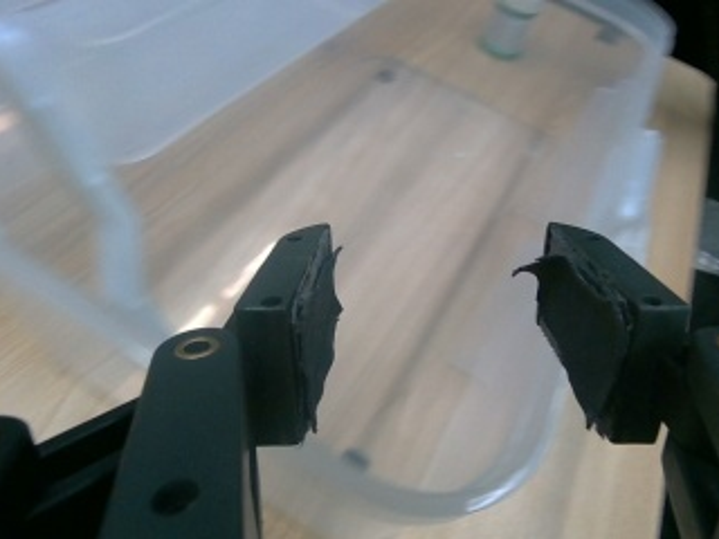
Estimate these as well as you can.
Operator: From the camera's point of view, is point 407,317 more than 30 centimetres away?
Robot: No.
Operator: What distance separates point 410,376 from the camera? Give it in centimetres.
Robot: About 22.5 centimetres.
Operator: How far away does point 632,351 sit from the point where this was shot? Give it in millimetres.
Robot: About 75 millimetres.
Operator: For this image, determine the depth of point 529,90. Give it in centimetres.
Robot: About 38.8 centimetres.
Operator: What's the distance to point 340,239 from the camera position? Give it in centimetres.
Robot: About 26.5 centimetres.
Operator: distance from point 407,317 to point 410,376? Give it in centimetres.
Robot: About 3.1 centimetres.
